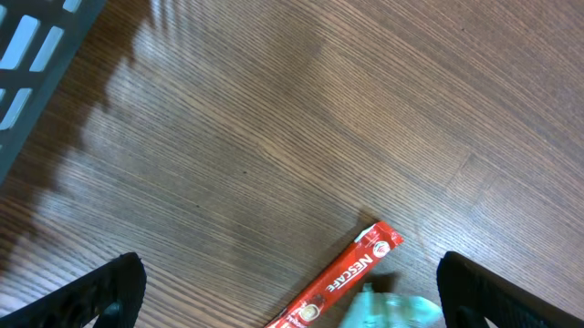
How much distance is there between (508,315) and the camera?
2.58 inches

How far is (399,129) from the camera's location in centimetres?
24.8

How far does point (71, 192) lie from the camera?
0.218m

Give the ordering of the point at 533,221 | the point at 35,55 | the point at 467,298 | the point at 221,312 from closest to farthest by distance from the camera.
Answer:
the point at 467,298
the point at 35,55
the point at 221,312
the point at 533,221

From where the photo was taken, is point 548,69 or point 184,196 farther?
point 548,69

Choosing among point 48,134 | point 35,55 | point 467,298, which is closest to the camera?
point 467,298

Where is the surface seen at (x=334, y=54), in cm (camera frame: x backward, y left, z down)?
(-22.8, -3.2, -8.6)

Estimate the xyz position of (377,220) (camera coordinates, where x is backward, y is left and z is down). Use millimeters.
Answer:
(-260, -74, 49)

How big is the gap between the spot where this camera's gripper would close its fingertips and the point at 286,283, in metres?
0.178

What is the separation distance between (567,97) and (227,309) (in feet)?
1.175

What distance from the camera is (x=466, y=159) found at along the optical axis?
10.35 inches

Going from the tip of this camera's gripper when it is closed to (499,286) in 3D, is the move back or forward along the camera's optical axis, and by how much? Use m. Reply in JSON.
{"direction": "back", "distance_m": 0.026}

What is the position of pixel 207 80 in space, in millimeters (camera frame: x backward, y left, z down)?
(-218, 63, -62)

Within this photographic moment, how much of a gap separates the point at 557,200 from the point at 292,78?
285 millimetres

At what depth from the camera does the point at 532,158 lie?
0.273 m

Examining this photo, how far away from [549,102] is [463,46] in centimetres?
10.3

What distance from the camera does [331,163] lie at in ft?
0.801

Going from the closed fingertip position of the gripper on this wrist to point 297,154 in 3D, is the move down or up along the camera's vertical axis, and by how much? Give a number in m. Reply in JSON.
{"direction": "up", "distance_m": 0.042}

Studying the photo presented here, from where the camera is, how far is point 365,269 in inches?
9.93

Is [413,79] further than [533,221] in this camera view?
No

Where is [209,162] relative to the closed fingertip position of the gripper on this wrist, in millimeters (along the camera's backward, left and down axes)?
(-134, 64, -35)

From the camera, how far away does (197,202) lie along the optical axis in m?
0.234

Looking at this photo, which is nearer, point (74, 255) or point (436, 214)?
point (74, 255)

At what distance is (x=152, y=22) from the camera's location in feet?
0.675

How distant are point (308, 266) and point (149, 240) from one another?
0.133m

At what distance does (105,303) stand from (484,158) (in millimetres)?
294

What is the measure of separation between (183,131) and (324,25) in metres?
0.133
